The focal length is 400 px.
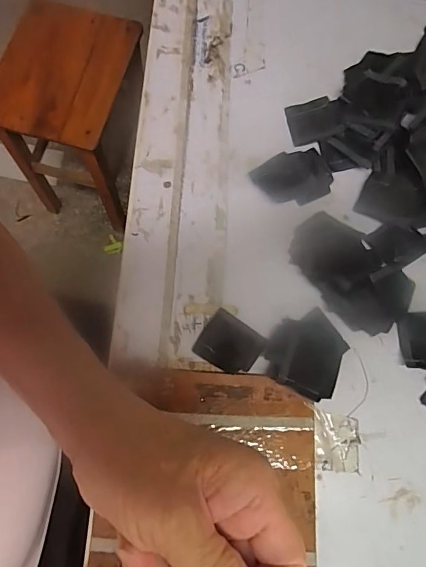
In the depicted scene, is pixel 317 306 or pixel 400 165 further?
pixel 400 165

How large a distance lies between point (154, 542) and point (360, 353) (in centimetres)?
28.6

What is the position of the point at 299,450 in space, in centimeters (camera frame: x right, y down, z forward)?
(7.2, 14.1, 34.2)

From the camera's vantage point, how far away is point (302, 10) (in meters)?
0.488

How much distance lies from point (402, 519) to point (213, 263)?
273mm

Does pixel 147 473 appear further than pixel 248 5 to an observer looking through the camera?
No

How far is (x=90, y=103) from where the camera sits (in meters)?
0.795

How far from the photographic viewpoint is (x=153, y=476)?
0.148 metres

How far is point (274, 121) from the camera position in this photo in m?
0.439

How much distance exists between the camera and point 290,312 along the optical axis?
0.383 metres

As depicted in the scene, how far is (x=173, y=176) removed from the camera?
1.370 ft

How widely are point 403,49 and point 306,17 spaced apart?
11.7cm

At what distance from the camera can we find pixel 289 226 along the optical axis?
41.1cm

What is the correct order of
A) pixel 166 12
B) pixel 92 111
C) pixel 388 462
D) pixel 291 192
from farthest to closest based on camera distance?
1. pixel 92 111
2. pixel 166 12
3. pixel 291 192
4. pixel 388 462

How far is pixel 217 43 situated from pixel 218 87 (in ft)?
0.198

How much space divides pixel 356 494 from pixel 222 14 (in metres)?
0.526

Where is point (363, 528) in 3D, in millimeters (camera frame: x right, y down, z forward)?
(124, 204, 342)

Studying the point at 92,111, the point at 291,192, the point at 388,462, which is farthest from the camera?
the point at 92,111

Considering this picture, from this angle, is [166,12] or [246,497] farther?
[166,12]

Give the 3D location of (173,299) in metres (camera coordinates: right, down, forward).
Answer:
(-0.038, 0.015, 0.383)

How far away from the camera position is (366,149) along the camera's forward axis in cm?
42.2

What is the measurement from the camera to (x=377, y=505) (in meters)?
0.347

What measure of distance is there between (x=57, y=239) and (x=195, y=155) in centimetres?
90.7
